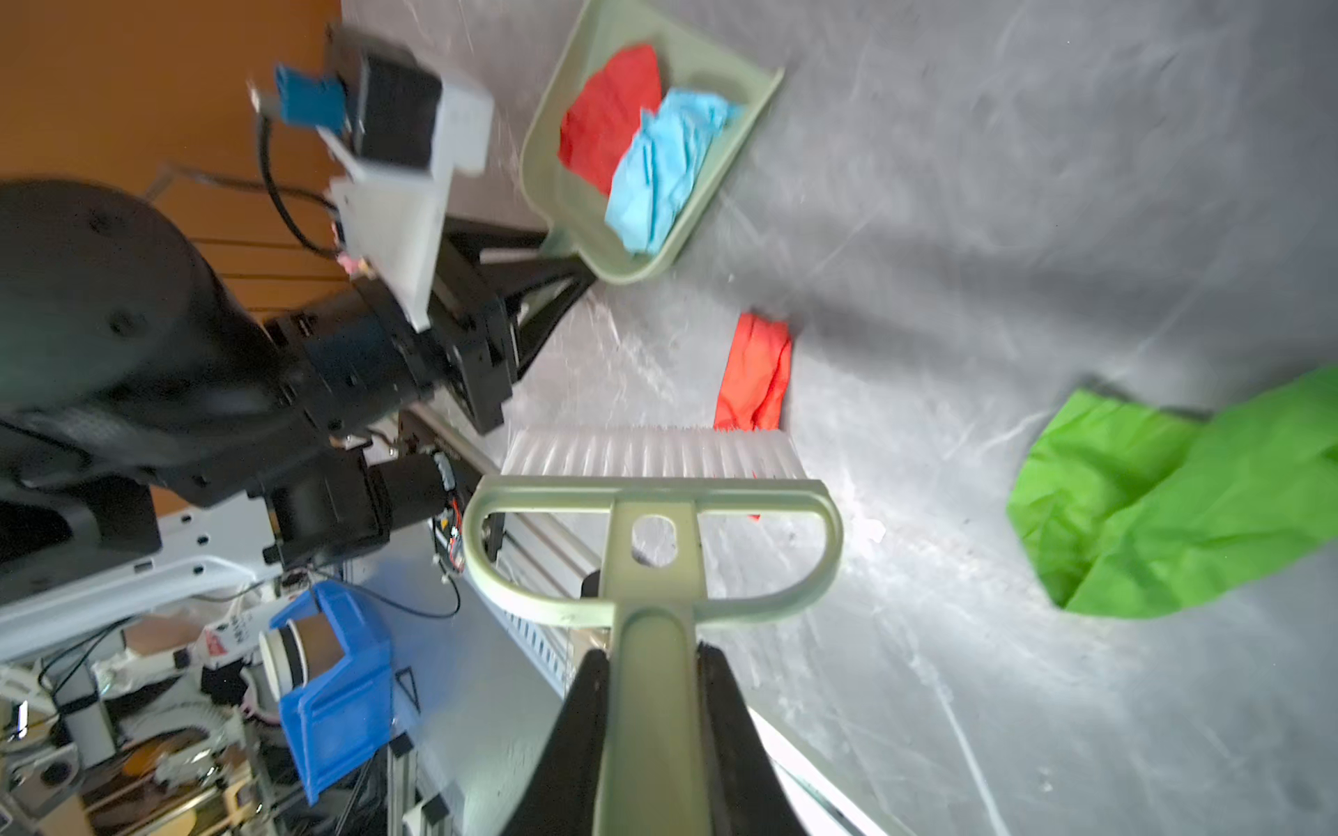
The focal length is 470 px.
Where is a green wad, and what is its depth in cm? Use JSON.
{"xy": [1159, 509], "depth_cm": 13.8}
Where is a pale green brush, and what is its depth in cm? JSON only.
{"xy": [629, 474], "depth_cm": 12.6}
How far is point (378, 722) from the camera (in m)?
0.71
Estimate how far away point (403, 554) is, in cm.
59.9
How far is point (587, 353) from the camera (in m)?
0.31
